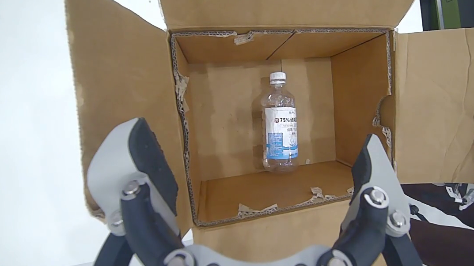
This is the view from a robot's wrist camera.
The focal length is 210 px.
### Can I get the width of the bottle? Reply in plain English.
In reality, the bottle is 0.059 metres wide.

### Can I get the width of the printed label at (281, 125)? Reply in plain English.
In reality, the printed label at (281, 125) is 0.055 metres wide.

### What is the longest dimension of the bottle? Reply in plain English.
In real life, the bottle is about 0.179 metres long.

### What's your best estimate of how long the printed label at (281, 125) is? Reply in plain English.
The actual length of the printed label at (281, 125) is close to 0.090 metres.

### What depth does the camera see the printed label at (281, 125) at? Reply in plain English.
Along the camera's viewing axis, the printed label at (281, 125) is 0.368 metres out.

